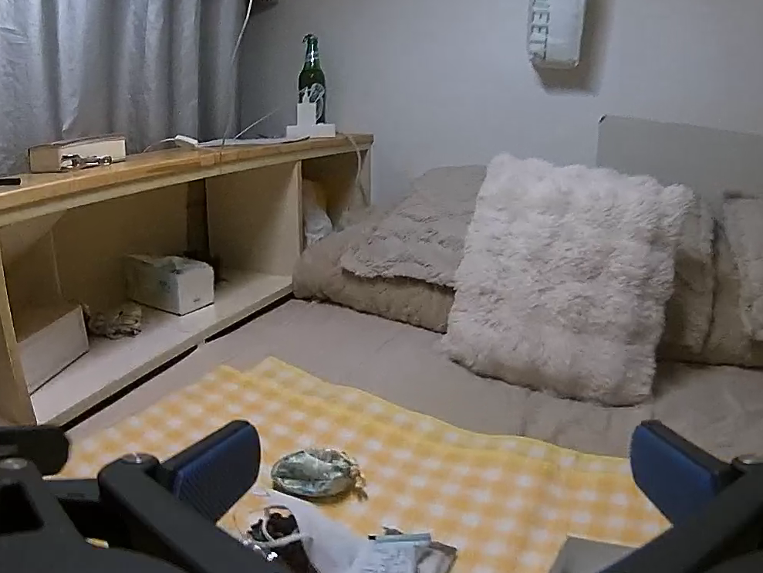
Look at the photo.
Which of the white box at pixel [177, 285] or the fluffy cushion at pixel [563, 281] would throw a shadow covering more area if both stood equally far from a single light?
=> the fluffy cushion
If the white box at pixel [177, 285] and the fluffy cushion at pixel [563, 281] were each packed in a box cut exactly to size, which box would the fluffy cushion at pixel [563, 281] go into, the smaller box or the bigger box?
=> the bigger box
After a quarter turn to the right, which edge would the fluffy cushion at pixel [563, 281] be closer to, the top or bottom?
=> bottom
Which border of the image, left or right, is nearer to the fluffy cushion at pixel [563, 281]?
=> right
